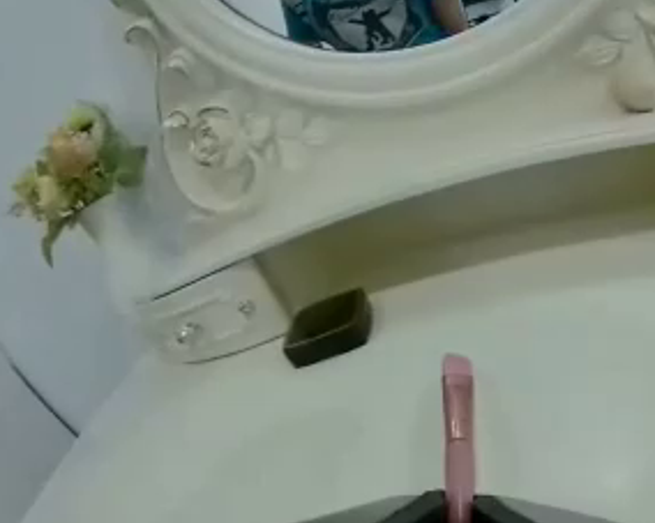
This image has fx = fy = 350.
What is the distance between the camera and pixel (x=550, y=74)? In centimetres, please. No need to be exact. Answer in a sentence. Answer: I'd say 26 centimetres.
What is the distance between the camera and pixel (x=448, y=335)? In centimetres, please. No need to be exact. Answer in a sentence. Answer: I'd say 21 centimetres.
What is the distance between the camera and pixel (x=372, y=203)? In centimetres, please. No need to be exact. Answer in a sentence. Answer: I'd say 26 centimetres.
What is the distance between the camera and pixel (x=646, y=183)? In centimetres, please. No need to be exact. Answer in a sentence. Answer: I'd say 24 centimetres.
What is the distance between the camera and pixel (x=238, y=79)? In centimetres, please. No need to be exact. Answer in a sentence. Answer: I'd say 36 centimetres.
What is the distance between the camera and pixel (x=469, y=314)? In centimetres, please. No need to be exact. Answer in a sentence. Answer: I'd say 22 centimetres.
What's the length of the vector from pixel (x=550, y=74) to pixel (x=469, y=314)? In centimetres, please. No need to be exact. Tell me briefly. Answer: About 23 centimetres, straight-line.
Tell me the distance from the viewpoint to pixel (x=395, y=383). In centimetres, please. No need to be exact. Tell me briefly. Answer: Maybe 20 centimetres.
